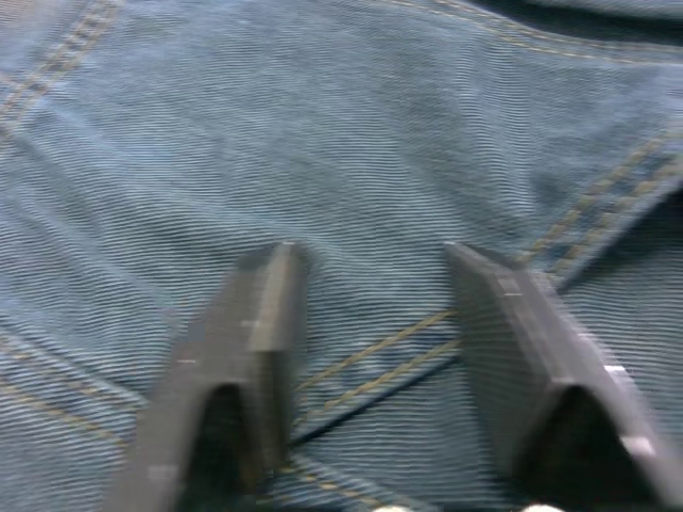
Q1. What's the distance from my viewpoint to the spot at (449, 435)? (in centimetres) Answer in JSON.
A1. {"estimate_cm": 7.8}

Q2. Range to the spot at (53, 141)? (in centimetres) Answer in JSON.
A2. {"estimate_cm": 10.9}

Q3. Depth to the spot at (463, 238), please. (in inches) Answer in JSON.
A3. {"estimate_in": 3.8}

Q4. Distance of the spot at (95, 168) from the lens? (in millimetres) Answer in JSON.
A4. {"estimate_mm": 105}

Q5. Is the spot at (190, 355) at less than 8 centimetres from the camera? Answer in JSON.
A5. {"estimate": true}

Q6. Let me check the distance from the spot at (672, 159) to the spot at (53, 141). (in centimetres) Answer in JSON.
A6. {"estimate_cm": 14.6}

